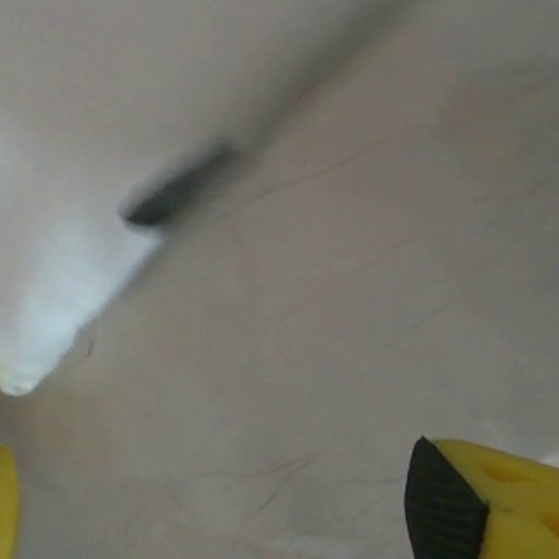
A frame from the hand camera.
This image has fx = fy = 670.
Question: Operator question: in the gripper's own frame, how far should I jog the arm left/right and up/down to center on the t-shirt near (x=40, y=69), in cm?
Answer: To line the gripper up with the t-shirt near (x=40, y=69) in its own frame, it should move 5.4 centimeters left and 2.2 centimeters up.

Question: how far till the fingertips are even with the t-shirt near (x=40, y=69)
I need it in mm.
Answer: Projected onto the approach axis, the distance from the fingertips to the t-shirt near (x=40, y=69) comes to 148 millimeters.

